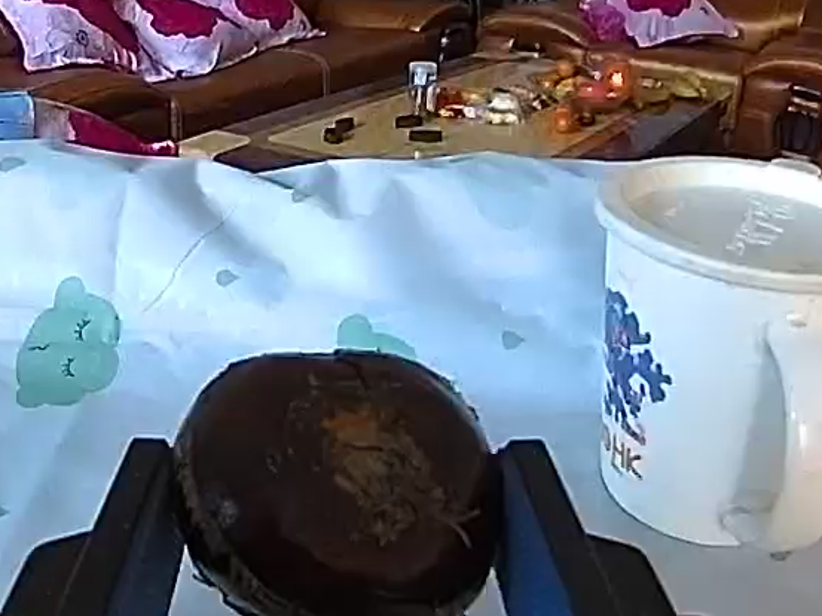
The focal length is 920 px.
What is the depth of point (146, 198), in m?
0.386
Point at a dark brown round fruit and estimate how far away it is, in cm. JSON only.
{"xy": [339, 490], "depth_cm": 10.4}
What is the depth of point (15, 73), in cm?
223.9
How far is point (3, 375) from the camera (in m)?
0.341
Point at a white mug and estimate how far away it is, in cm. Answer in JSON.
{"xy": [752, 281], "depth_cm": 20.9}
